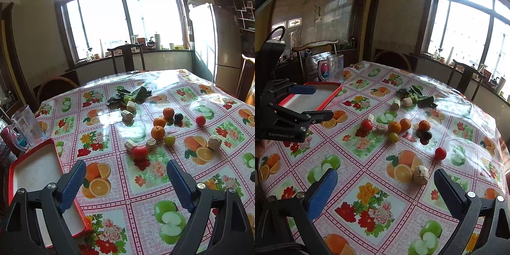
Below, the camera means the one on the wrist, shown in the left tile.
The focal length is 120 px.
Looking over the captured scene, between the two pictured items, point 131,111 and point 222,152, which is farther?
point 131,111

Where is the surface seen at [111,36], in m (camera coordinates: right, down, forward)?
(-0.224, -1.279, 1.327)

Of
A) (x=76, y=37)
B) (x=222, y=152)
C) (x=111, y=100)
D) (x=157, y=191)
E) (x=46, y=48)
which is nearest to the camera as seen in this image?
(x=157, y=191)

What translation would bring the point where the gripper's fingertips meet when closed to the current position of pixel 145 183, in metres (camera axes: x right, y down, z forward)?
(0.038, 0.074, 0.086)

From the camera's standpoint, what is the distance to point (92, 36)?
1.31 metres

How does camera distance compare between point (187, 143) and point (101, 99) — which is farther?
point (101, 99)

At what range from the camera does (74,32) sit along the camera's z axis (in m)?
1.24

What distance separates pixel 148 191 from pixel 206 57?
1.76 m

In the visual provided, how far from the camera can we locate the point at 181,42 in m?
1.40

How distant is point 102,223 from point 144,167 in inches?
5.77

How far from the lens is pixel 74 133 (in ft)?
1.24

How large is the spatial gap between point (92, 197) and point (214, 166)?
0.27m

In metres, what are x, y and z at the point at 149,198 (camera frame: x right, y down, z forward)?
(0.041, 0.130, 0.192)

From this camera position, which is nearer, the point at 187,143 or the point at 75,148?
the point at 187,143

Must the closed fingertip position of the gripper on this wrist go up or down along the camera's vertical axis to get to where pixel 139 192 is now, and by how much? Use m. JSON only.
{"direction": "down", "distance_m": 0.087}

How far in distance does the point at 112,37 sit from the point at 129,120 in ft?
5.19

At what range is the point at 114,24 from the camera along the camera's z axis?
123.4 centimetres

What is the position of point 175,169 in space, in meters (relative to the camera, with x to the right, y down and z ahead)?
(0.042, 0.037, 0.096)

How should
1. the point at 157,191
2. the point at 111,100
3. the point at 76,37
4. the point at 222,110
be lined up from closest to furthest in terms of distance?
the point at 157,191 → the point at 222,110 → the point at 111,100 → the point at 76,37

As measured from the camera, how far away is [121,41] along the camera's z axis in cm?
137.9

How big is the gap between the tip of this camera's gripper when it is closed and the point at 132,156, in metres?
0.15

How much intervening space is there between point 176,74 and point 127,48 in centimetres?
104.5

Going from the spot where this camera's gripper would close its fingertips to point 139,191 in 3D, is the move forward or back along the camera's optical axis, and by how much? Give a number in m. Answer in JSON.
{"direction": "forward", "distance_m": 0.075}

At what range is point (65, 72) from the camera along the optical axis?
1.44 meters

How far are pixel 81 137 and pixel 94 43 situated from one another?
5.289 ft

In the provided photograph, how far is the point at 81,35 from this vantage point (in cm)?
128.9

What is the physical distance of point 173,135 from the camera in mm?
304
